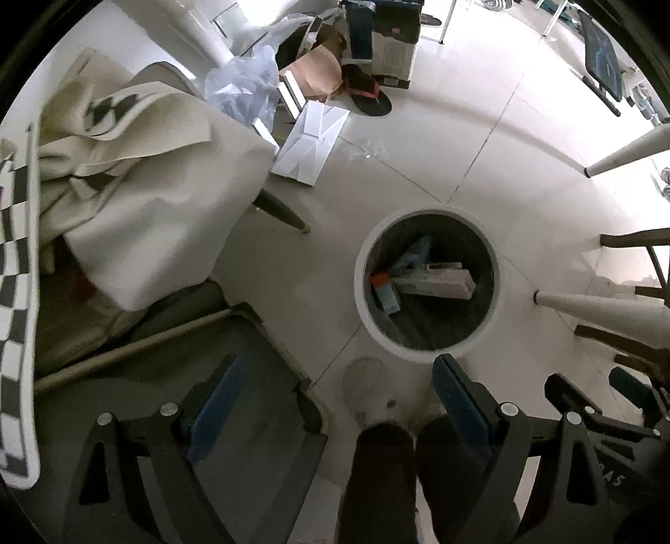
How far is the spot at pixel (444, 288) from where the picture was taken (m)? A rough figure will do. Tell me briefly.

I'd say 0.45 metres.

camera to the spot at pixel (309, 335) distance pls
Report lengths in m. A rough figure will do. Tell me briefly.

The camera is 0.67 metres from the spot at pixel (309, 335).

The spot at pixel (203, 349) and the spot at pixel (517, 123): which is further from the camera? Tell me briefly.

the spot at pixel (517, 123)

Tell me the distance between the camera and the spot at pixel (530, 368). Report lengths in m. A rough figure will do. Tell me briefly.

About 0.60 metres.

what depth is the spot at pixel (136, 173) at
Report lengths in m. A rough figure will do. Tell me briefly.

Estimated at 0.18 metres.

Tell me the distance from the viewpoint to the spot at pixel (158, 142). Report lengths in m. A rough figure will do. Tell me briefly.

0.17 metres.

how far the spot at pixel (136, 173) from the spot at pixel (517, 123)
Report lengths in m. A rough figure will do. Tell me briefly.

Straight line: 0.99 metres.

